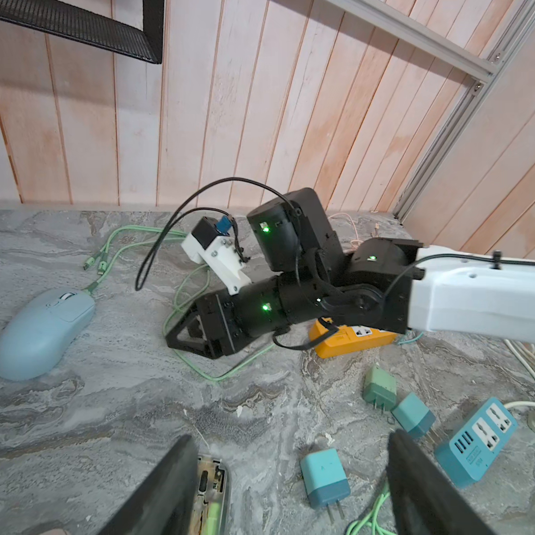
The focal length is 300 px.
1. Work out how far left or right the teal plastic power strip seen at (465, 455) is from the claw. Round it.
right by 0.22 m
2. how far to strafe and how far to raise or lower to aim at the teal charger block seen at (325, 482)
Round it.
right by 0.03 m, then down by 0.23 m
3. how far forward along the gripper's axis is the blue mouse seen at (34, 340) relative to the finger tips
Round it.
0.18 m
4. What vertical jog, in the gripper's own frame, puts the fingertips in line with the teal plastic power strip seen at (465, 455)? Round it.
down by 0.28 m
